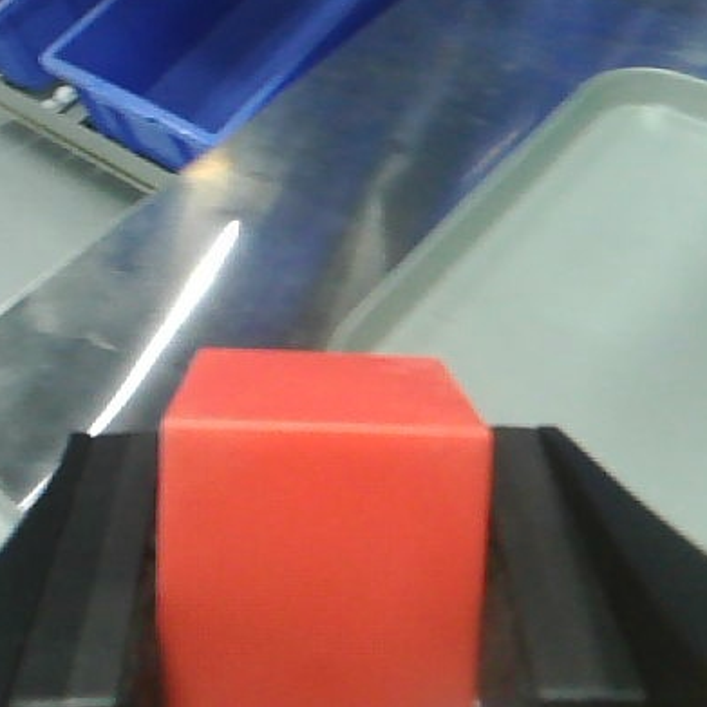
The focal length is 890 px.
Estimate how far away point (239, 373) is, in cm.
10.6
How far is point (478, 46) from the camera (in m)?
0.474
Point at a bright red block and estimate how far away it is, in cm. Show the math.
Position in the image: (322, 523)
Edges: (156, 530), (490, 530)
Span in pixels = 490 − 156 = 334 px
Actual span ≈ 3.5 cm
Distance = focal length × actual span / span in pixels = 890 × 3.5 / 334 = 9.3 cm
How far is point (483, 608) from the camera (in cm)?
9.6
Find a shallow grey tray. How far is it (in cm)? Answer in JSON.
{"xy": [675, 281], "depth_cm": 35.2}
